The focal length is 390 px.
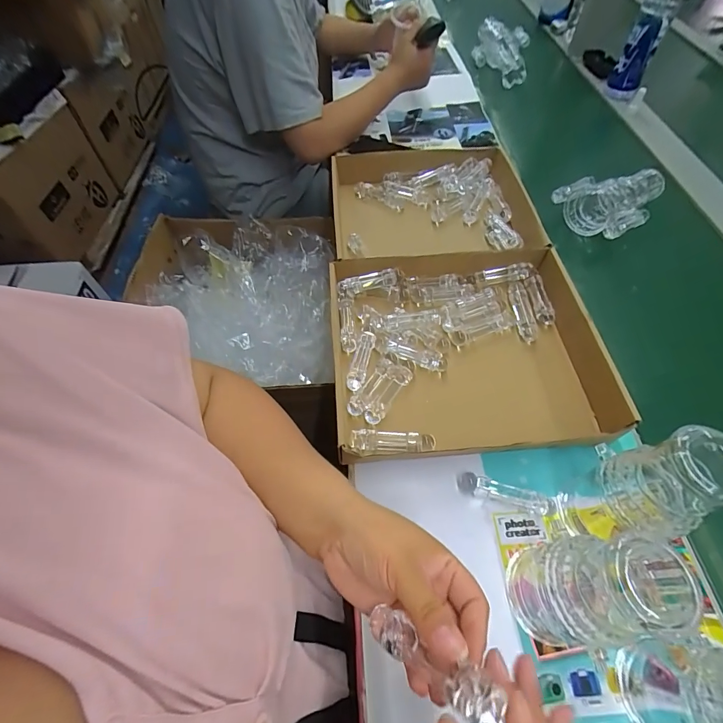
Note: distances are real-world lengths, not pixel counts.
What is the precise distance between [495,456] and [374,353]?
0.196 metres

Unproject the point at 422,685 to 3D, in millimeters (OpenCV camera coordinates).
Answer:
(34, 180, 214)

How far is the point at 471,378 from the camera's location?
0.503m

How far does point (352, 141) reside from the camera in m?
0.834

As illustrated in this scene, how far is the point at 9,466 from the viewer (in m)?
0.169

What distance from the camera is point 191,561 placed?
217 mm

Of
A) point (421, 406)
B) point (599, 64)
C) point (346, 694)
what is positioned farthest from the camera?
point (599, 64)

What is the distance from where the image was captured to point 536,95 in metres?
0.985

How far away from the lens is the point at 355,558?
256 mm

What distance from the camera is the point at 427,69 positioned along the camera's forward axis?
0.804 m

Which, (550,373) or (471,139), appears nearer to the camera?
(550,373)

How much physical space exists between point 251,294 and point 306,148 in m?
0.360

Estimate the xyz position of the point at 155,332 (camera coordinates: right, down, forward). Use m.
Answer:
(-0.158, -0.022, 0.296)

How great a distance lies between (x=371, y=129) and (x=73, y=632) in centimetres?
92.0

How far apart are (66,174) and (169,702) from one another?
2031mm

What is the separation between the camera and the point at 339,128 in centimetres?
79.5

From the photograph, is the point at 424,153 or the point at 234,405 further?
the point at 424,153

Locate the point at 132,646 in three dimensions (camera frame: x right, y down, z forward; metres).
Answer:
(-0.106, 0.132, 0.179)

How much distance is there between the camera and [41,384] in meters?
0.184

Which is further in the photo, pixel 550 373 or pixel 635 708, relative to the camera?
pixel 550 373

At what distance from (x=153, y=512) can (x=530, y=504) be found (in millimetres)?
354

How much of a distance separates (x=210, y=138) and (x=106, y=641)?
96.3 cm

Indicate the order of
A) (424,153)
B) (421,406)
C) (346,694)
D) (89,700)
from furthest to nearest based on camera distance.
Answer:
(424,153), (421,406), (346,694), (89,700)
